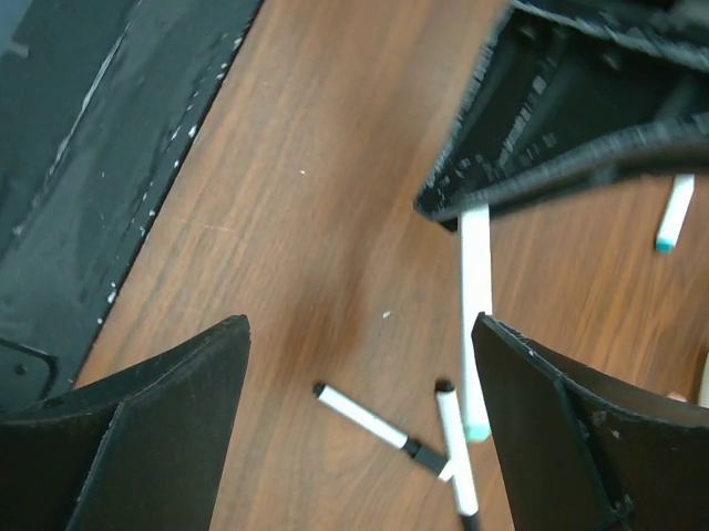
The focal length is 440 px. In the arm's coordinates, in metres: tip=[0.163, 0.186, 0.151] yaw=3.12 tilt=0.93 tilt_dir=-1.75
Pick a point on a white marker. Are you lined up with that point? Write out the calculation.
White marker: pixel (419, 453)
Going straight down, the gripper lands at: (316, 307)
Error right in the picture ≈ 0.068 m
Error up in the picture ≈ -0.098 m
Picture right, in the arm's axes = (cos(yaw), sin(yaw)) = (cos(3.12), sin(3.12)) = (-1.000, 0.022)
Picture up, in the arm's axes = (-sin(yaw), cos(yaw)) = (-0.022, -1.000)
Move = error right * picture right + error up * picture up = 0.068 * (-1.000, 0.022) + (-0.098) * (-0.022, -1.000) = (-0.066, 0.099) m
New position = tip + move = (0.163, 0.186) + (-0.066, 0.099) = (0.097, 0.285) m
Length of the move = sqrt((-0.066)^2 + 0.099^2) = 0.119 m
Lined up (within 0.02 m)? 0.119 >= 0.02, so no
